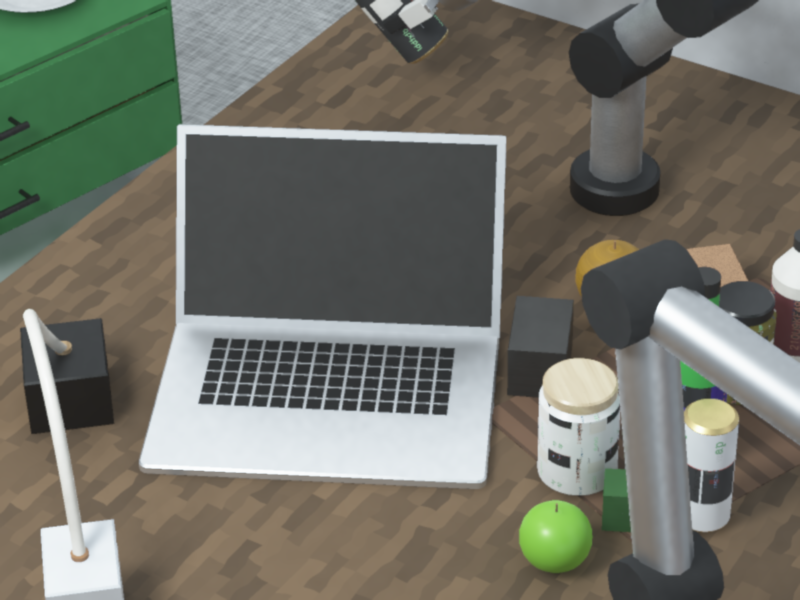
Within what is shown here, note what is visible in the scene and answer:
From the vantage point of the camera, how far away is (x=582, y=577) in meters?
2.224

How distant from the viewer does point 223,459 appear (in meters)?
2.353

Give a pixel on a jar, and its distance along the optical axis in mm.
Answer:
(578, 426), 2251 mm

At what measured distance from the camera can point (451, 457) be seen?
2.348 meters

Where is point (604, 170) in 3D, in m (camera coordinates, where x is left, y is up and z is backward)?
(-0.239, 0.151, -2.686)

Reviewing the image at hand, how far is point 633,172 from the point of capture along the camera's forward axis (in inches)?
105.96

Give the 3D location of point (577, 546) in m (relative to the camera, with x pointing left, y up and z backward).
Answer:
(-0.169, -0.235, -2.193)

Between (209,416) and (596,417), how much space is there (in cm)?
42.2

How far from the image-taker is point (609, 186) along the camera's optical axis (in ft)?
8.813

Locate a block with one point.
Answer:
(615,501)

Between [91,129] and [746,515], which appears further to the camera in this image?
[91,129]

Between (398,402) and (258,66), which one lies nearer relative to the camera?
(398,402)

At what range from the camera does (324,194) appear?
2.493m

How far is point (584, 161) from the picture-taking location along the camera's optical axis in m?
2.728

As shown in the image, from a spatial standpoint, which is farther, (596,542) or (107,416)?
(107,416)

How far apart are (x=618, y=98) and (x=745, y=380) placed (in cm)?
83.8

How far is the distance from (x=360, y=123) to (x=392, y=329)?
1.431 ft

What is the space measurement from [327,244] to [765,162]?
1.969ft

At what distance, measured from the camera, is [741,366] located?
1838 mm
